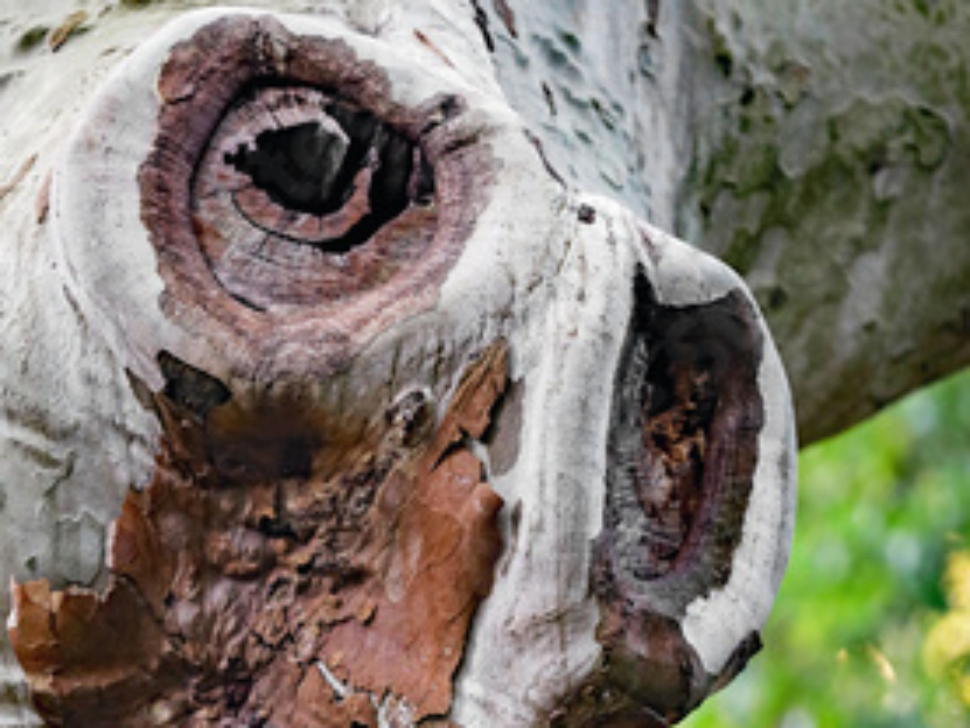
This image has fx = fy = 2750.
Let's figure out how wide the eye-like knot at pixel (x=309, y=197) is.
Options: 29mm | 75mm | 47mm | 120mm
75mm

